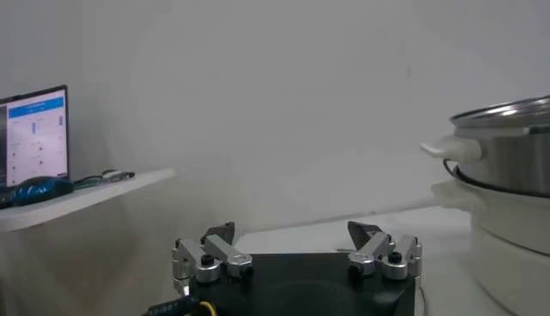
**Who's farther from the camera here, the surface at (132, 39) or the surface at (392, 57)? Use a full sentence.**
Of the surface at (132, 39) and the surface at (392, 57), the more remote from the camera is the surface at (132, 39).

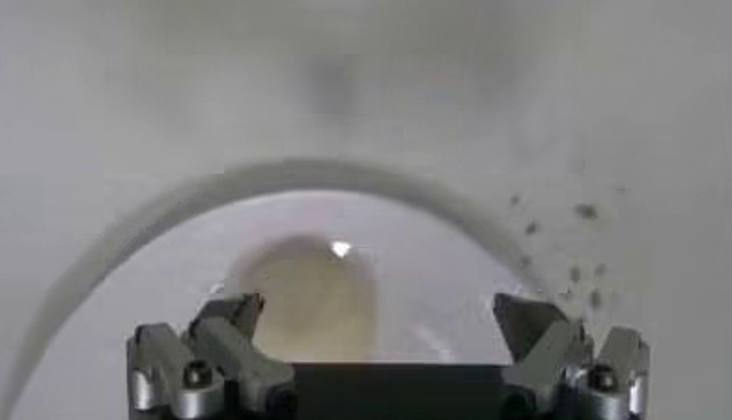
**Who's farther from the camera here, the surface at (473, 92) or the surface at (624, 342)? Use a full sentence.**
Of the surface at (473, 92) and the surface at (624, 342), the more remote from the camera is the surface at (473, 92).

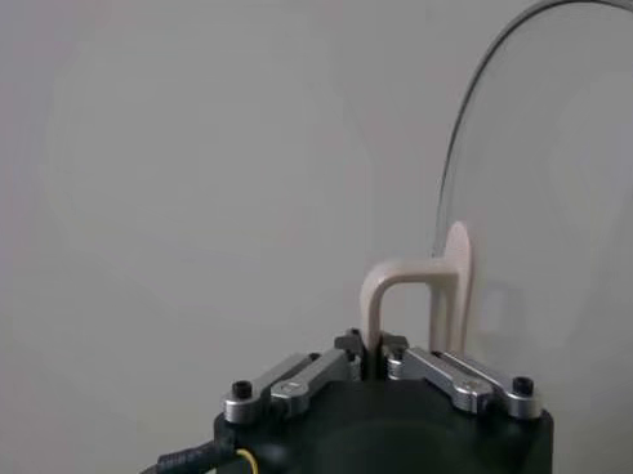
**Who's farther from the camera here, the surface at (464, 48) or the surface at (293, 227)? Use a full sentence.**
Of the surface at (464, 48) and the surface at (293, 227), the more remote from the camera is the surface at (293, 227).

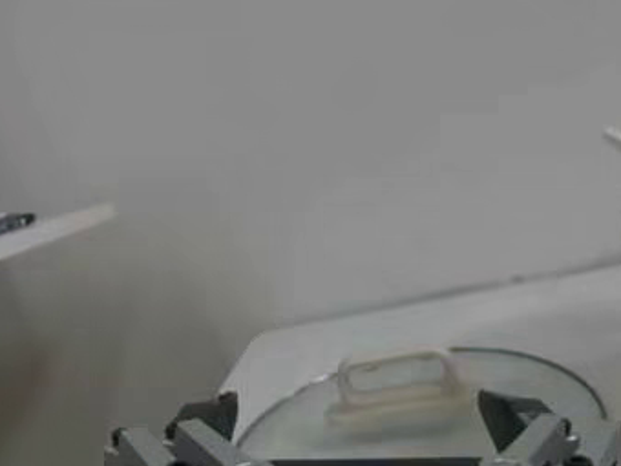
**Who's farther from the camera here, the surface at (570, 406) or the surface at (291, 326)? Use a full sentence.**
Of the surface at (570, 406) and the surface at (291, 326), the more remote from the camera is the surface at (291, 326).

